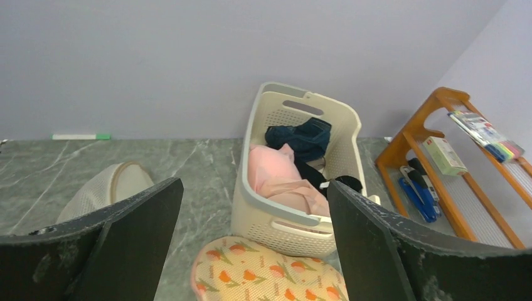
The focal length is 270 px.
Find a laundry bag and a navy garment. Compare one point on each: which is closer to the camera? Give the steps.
Laundry bag: pixel (294, 232), depth ~ 48.9 cm
Navy garment: pixel (307, 137), depth ~ 69.9 cm
Depths: 48.9 < 69.9
Closer: laundry bag
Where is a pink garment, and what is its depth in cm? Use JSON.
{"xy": [270, 163], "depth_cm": 57.5}
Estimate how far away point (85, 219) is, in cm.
8.7
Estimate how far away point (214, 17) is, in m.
0.537
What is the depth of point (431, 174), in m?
0.671
